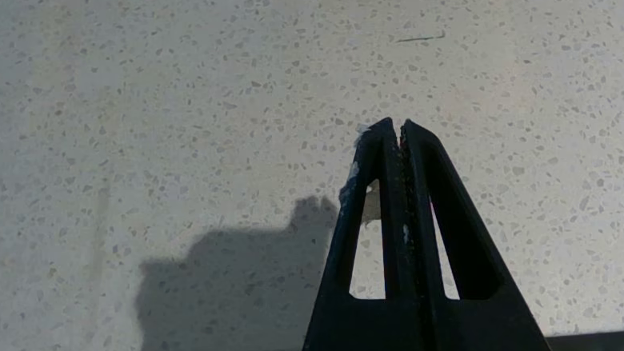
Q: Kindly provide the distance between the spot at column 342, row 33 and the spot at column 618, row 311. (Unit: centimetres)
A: 18.5 cm.
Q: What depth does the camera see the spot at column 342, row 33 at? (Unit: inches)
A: 10.6 in.
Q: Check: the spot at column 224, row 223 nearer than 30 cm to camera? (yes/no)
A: Yes.
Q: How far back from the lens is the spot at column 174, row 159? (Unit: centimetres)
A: 25.2 cm.
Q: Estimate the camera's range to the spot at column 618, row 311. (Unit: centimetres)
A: 22.0 cm.
